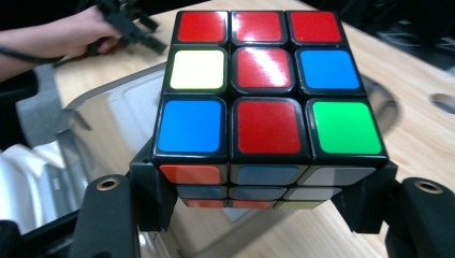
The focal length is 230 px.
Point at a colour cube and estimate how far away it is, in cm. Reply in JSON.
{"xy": [267, 137], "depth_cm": 6.4}
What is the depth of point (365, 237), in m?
0.239
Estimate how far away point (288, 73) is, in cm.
7.3
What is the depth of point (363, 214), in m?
0.072
